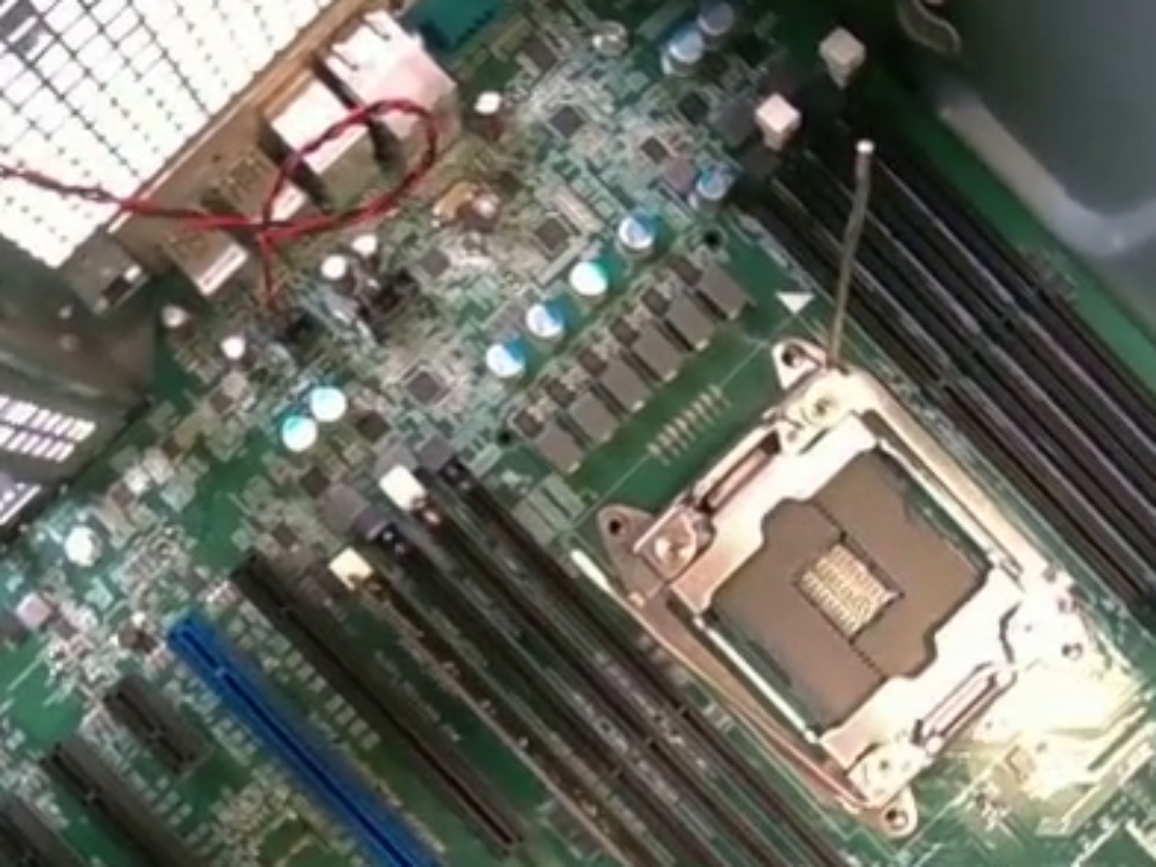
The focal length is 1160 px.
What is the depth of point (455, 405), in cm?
26.9
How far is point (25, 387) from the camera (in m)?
0.212
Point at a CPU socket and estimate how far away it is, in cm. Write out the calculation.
Position in the image: (853, 588)
Edge pixels: (716, 460), (975, 718)
Span in the image = √((975 − 716)² + (718 − 460)²) = 366 px
Actual span ≈ 8.3 cm
Distance from the camera = focal length × actual span ÷ span in the image = 1160 × 8.3 ÷ 366 = 26.3 cm
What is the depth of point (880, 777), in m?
0.263
